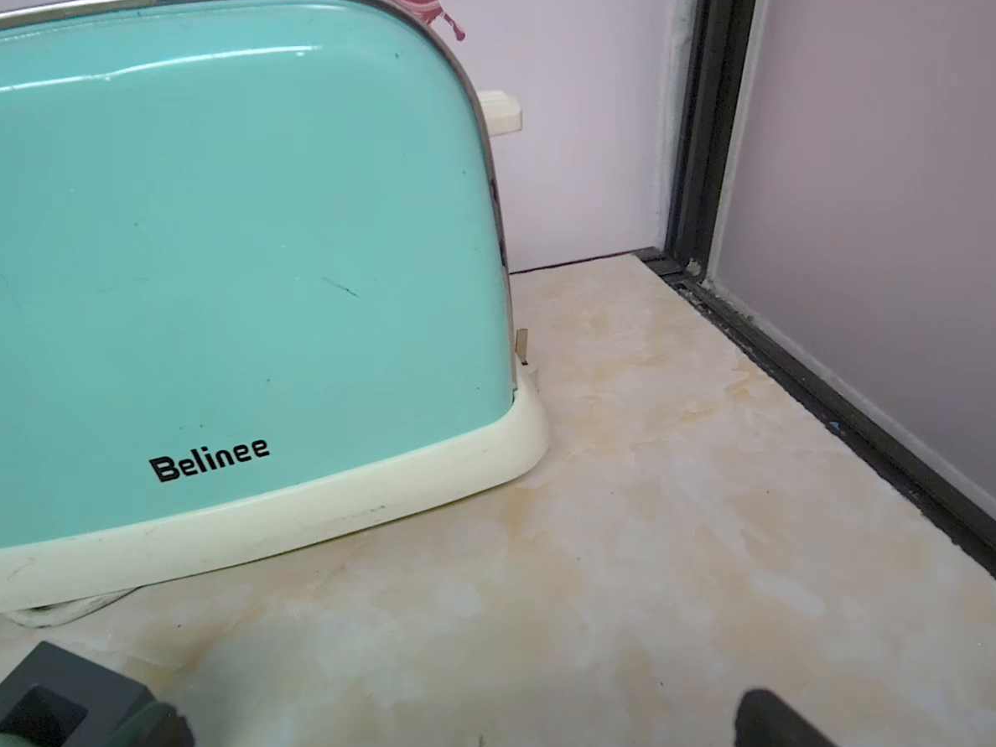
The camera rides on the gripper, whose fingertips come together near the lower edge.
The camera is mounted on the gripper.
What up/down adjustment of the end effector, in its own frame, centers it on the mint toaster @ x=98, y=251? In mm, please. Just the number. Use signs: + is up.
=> 50
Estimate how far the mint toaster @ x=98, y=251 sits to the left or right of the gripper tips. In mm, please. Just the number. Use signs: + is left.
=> 117
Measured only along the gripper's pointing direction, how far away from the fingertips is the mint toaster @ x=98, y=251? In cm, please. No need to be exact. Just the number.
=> 12
